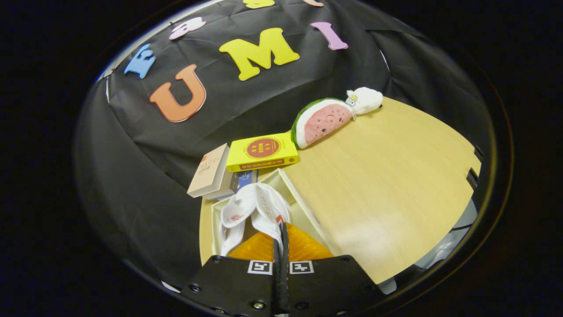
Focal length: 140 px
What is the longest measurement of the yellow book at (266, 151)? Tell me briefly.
Approximately 26.5 cm.
